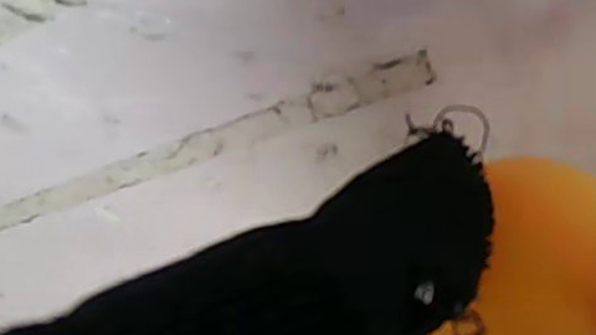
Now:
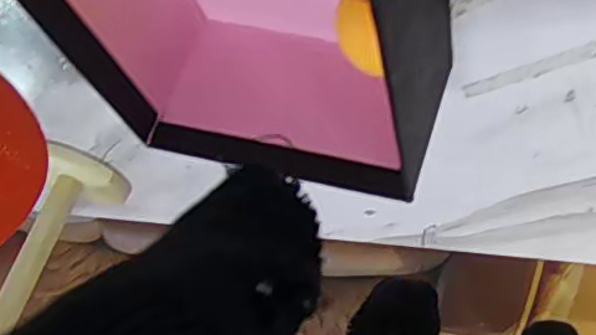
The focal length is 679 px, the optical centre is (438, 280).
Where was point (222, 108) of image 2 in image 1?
out of view
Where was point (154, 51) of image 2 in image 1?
out of view
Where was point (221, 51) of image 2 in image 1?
out of view
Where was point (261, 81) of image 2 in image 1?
out of view
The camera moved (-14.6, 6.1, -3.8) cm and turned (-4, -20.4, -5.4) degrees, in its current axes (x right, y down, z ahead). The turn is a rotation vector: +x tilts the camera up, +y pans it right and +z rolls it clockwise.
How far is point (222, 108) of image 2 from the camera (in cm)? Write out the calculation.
Same point in image 1: out of view, so can't triangulate
Depth by eye ≈ 31.3 cm
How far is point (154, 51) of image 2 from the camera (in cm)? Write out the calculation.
Same point in image 1: out of view, so can't triangulate
Depth by eye ≈ 29.8 cm
